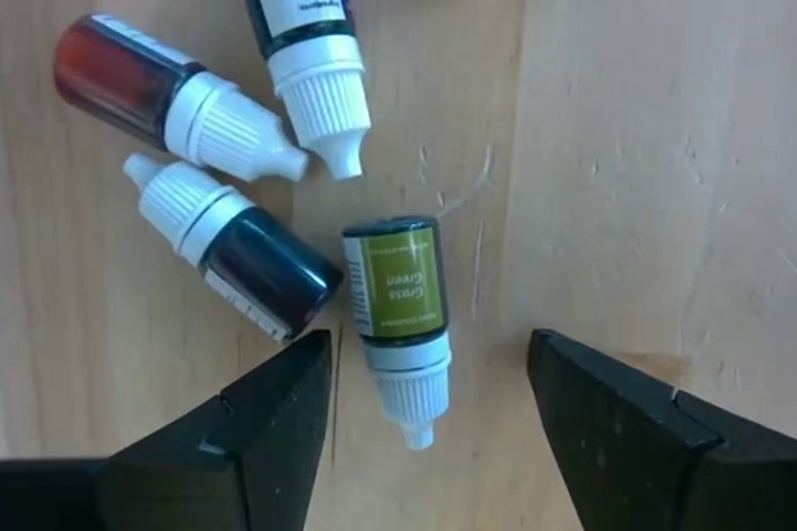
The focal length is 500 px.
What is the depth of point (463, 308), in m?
0.110
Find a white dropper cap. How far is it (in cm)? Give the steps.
Pixel: (409, 368)
Edge pixels: (381, 398), (448, 389)
Apparent size = sqrt((448 - 381)**2 + (398 - 389)**2) = 68 px
True size ~ 1.4 cm
Distance = focal length * true size / apparent size = 500 * 1.4 / 68 = 10.3 cm
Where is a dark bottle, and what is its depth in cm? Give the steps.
Pixel: (271, 275)
Edge pixels: (127, 159), (316, 311)
Apparent size = sqrt((316 - 127)**2 + (311 - 159)**2) = 243 px
True size ~ 4.9 cm
Distance = focal length * true size / apparent size = 500 * 4.9 / 243 = 10.1 cm
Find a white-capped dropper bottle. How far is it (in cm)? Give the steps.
Pixel: (304, 28)
Edge pixels: (278, 95), (362, 72)
Apparent size = sqrt((362 - 278)**2 + (95 - 72)**2) = 87 px
True size ~ 1.6 cm
Distance = focal length * true size / apparent size = 500 * 1.6 / 87 = 9.2 cm
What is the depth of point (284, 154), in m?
0.096
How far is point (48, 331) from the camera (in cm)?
11.9
